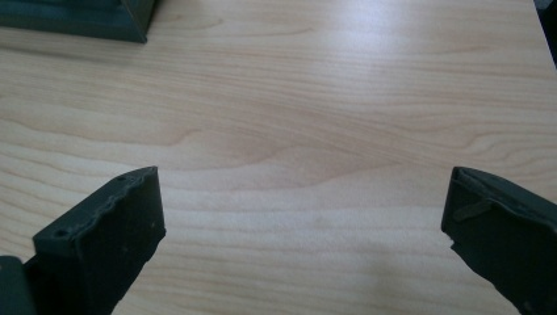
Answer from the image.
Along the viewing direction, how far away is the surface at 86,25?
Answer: 19.8 cm
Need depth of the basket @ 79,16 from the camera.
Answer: 19.7 cm
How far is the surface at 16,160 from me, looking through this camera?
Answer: 15.9 cm
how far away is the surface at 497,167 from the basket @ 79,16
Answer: 27.4 cm
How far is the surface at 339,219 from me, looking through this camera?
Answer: 13.3 cm
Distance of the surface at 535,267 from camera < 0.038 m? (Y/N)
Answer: N
